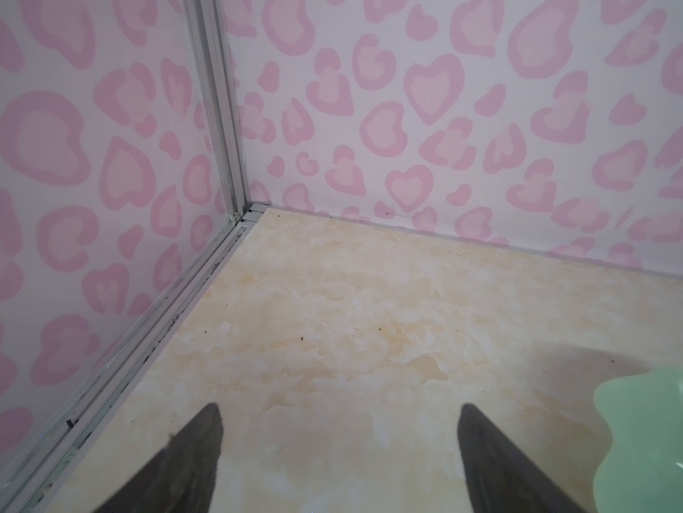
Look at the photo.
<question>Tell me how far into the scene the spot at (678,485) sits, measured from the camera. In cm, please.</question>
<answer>22.4 cm.</answer>
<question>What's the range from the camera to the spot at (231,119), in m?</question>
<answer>0.429 m.</answer>
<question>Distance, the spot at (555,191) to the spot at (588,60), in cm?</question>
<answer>15.0 cm.</answer>
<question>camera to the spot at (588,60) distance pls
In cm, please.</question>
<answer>32.9 cm.</answer>
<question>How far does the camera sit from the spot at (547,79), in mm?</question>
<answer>347 mm.</answer>
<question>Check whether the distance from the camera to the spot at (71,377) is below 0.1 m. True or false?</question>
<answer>False.</answer>
